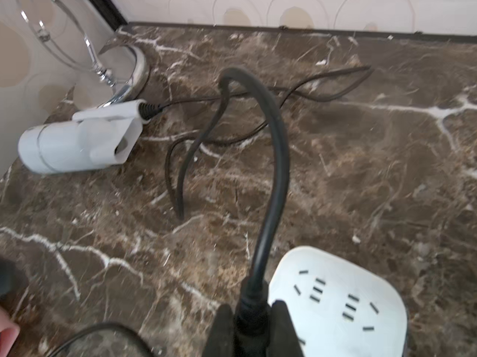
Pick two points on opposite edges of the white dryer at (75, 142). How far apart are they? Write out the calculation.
True size ~ 17.0 cm
Endpoints: (18, 155), (142, 127)
Size in the image = sqrt((142 - 18)**2 + (155 - 127)**2) = 127 px
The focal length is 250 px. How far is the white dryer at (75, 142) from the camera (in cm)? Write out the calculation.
Depth = focal length * true size / size in the image = 250 * 17.0 / 127 = 33.5 cm
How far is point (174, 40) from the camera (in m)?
0.45
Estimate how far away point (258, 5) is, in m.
0.40
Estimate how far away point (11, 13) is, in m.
0.44
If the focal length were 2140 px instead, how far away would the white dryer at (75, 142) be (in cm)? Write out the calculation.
Depth = focal length * true size / size in the image = 2140 * 17.0 / 127 = 286.5 cm
